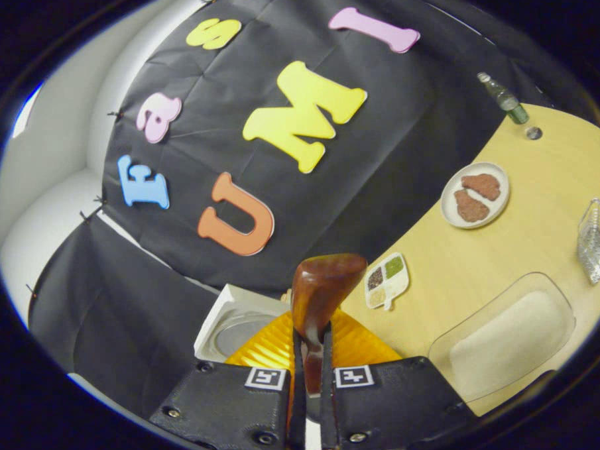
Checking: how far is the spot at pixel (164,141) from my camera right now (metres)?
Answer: Roughly 0.68 m.
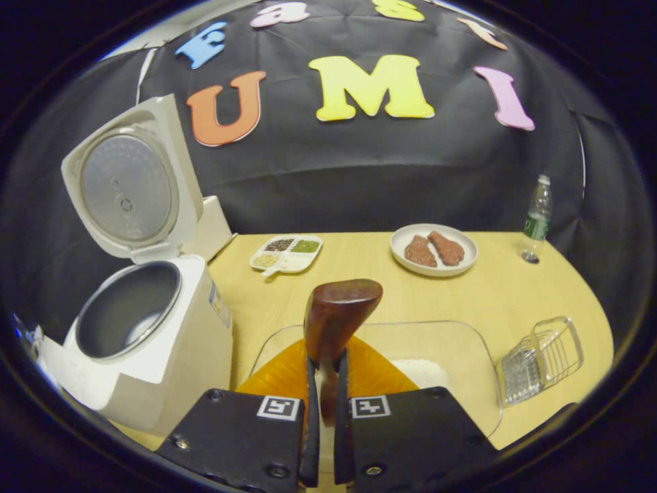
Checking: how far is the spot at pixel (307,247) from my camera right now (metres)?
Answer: Roughly 0.53 m.
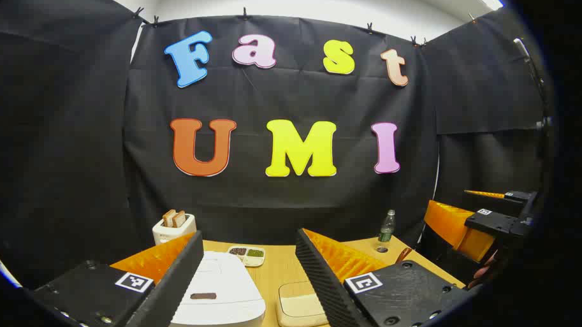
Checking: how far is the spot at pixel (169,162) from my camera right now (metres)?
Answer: Roughly 0.83 m.
